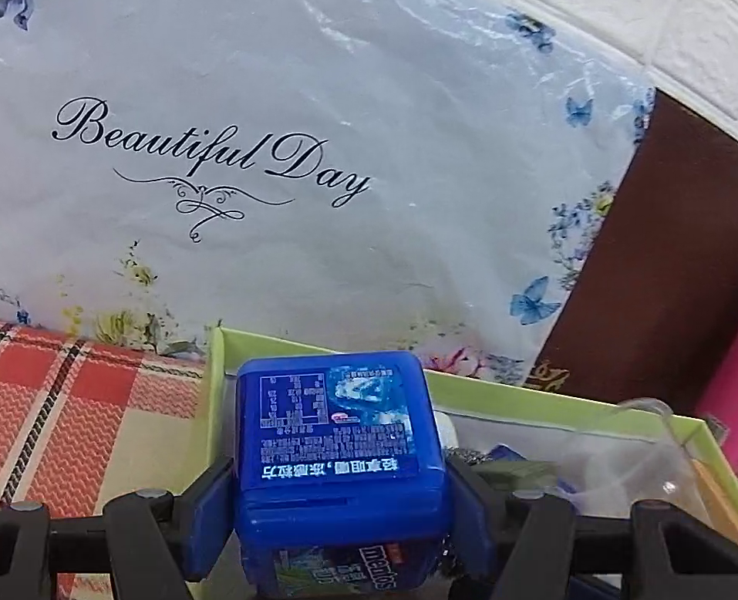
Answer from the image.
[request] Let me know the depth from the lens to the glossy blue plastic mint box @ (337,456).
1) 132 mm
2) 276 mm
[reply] 1
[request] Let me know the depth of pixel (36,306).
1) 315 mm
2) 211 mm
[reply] 1
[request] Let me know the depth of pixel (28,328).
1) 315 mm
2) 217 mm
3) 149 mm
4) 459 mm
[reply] 1
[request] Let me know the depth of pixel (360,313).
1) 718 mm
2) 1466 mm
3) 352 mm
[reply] 3
